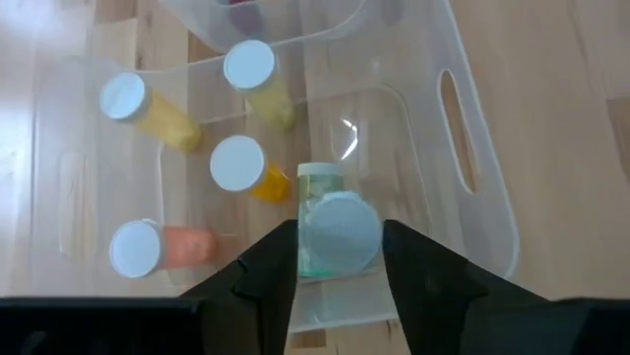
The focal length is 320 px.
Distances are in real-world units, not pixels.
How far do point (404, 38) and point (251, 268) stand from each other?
212mm

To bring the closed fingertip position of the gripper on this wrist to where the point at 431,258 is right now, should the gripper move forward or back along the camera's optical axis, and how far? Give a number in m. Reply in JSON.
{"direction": "back", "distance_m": 0.033}

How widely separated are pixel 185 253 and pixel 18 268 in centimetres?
16.7

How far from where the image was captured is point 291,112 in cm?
21.6

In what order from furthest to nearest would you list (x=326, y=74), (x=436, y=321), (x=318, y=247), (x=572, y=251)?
(x=326, y=74)
(x=572, y=251)
(x=318, y=247)
(x=436, y=321)

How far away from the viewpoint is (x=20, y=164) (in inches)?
9.93

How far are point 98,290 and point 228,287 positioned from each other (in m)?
0.22

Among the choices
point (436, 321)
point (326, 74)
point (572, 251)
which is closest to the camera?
point (436, 321)

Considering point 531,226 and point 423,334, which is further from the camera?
point 531,226

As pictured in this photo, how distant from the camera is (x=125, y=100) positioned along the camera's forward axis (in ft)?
0.54

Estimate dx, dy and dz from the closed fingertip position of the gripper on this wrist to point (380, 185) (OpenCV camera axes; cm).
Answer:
(3.1, -1.5, 9.9)

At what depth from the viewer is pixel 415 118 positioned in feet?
0.70

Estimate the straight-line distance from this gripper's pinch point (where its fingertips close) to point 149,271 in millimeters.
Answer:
94

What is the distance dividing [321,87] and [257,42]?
67 mm

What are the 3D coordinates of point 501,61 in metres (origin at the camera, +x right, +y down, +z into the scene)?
(0.125, -0.080, 0.214)

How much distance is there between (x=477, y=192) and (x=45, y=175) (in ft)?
1.04

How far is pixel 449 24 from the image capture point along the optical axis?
0.735ft

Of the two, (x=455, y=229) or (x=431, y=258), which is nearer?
(x=431, y=258)

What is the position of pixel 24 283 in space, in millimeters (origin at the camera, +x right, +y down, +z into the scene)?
(-215, 76, 231)

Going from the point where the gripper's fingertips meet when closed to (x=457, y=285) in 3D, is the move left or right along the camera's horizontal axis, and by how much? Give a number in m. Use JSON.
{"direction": "right", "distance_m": 0.018}

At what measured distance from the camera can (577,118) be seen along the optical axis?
0.666 feet

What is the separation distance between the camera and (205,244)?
0.20 meters

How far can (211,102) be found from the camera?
0.792 ft

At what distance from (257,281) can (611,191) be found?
9.02 inches

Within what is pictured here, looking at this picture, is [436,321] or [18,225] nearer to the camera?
[436,321]

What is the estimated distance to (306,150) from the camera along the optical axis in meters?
0.22

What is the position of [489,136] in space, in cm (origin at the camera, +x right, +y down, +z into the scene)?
(11.0, -2.8, 20.1)
